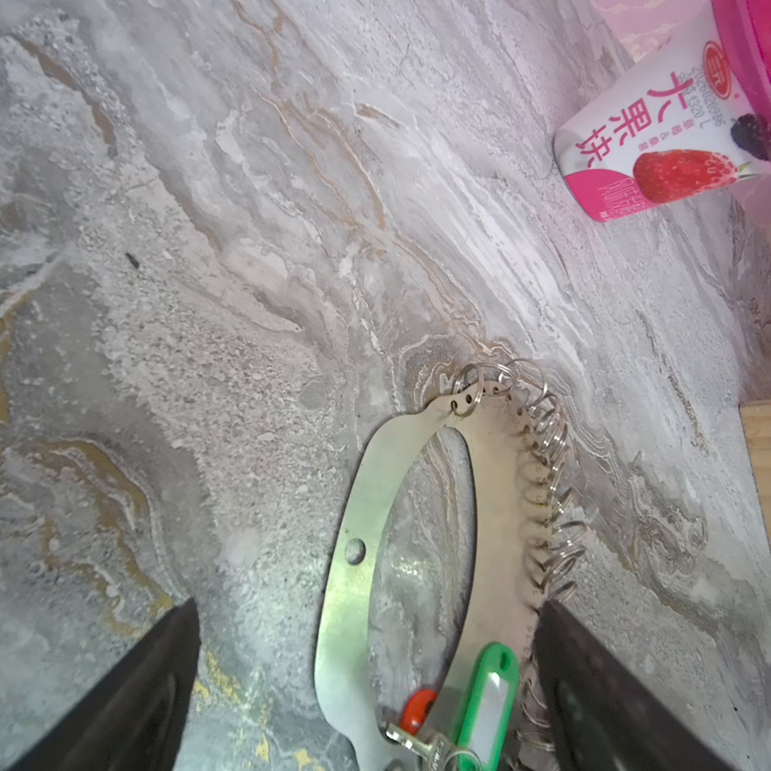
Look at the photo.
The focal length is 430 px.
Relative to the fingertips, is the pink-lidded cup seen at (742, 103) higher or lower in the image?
higher

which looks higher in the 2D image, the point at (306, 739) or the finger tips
the finger tips

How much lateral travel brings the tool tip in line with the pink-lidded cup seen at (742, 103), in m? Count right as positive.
+0.166

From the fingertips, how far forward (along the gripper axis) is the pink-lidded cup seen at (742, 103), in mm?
154

